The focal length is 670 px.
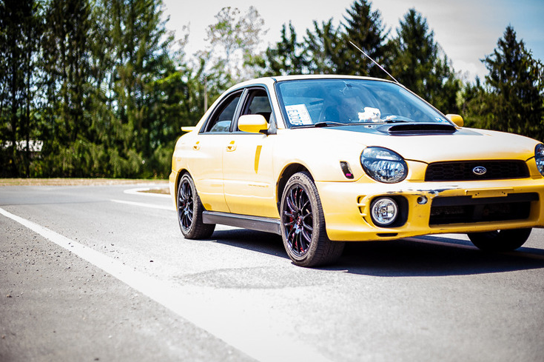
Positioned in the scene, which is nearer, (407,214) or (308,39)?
(407,214)

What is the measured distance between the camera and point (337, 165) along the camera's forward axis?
5105 mm

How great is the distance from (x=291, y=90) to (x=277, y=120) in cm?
44

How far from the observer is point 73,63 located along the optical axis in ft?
171

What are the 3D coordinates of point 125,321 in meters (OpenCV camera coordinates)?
(-0.82, 0.78, 3.72)

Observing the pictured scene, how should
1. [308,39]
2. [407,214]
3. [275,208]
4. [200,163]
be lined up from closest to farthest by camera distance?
[407,214]
[275,208]
[200,163]
[308,39]

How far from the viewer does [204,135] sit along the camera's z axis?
298 inches

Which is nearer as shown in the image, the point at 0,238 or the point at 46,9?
the point at 0,238

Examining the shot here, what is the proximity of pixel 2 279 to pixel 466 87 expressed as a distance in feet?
199

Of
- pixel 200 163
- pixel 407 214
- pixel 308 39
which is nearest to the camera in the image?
pixel 407 214

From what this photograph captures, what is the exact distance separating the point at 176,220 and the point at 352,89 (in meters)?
4.58

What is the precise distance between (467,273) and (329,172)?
4.21 feet

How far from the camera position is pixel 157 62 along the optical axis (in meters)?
52.1

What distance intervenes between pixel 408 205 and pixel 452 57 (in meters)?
67.3

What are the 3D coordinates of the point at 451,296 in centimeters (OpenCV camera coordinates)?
(113, 72, 419)

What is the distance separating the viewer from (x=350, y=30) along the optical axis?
48647 millimetres

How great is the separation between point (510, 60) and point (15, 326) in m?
56.5

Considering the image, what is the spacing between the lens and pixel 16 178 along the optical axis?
145ft

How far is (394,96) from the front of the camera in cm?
661

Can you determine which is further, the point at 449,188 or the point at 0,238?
the point at 0,238

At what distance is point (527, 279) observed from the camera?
474cm

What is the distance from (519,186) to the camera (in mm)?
5106

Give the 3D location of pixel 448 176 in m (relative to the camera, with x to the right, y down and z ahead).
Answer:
(1.33, -0.03, 5.02)
